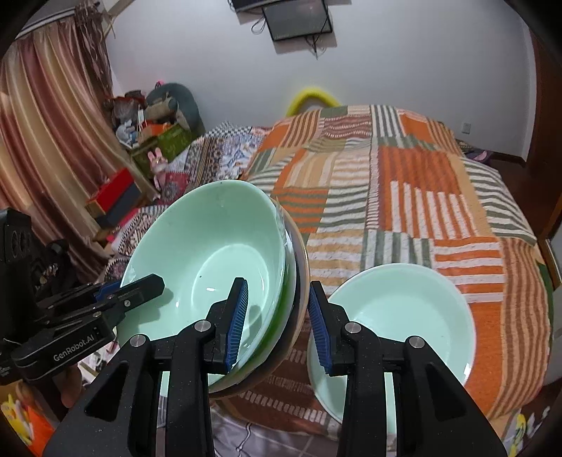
- Find how much deeper pixel (183,188) is than pixel (341,226) in this image. In centimetres, please. Number only.
= 61.0
- Which one is more distant from the lens: pixel (380,103) or pixel (364,334)?
= pixel (380,103)
- What's the depth to pixel (424,121)? In centimetres, please. Number only.
= 57.0
